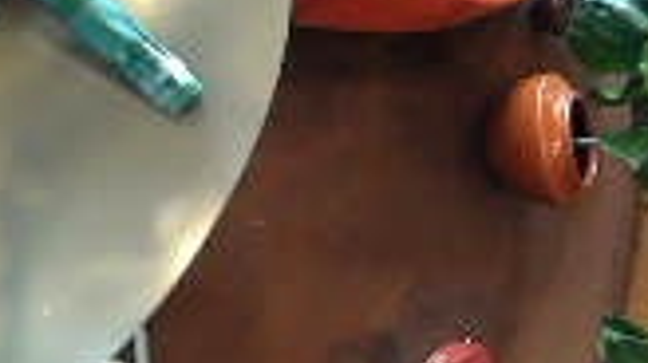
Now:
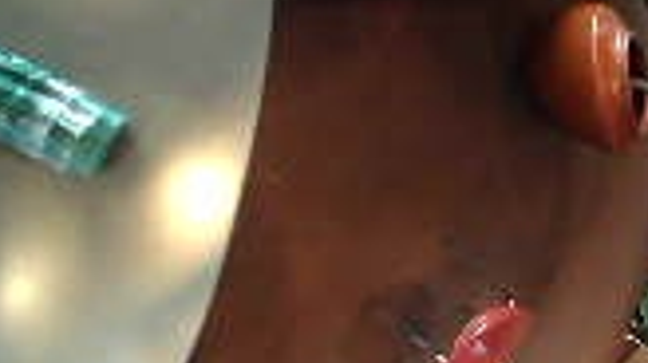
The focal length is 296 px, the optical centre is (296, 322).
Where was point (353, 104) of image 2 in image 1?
[330, 167]
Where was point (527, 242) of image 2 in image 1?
[487, 298]
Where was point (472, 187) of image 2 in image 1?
[432, 245]
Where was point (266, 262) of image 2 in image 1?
[245, 298]
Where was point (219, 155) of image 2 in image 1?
[244, 121]
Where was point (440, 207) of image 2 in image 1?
[404, 261]
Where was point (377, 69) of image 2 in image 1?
[352, 139]
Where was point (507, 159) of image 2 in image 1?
[465, 222]
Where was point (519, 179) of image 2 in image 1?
[476, 240]
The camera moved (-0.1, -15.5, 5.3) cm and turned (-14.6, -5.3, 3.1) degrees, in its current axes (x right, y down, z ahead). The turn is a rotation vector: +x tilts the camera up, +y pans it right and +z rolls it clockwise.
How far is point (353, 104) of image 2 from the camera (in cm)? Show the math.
Same point in image 1: (330, 167)
Lens distortion: too large to triangulate
Estimated depth ≈ 80.1 cm
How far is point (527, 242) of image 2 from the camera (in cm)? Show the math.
Same point in image 1: (487, 298)
Lens distortion: too large to triangulate
Estimated depth ≈ 136.3 cm
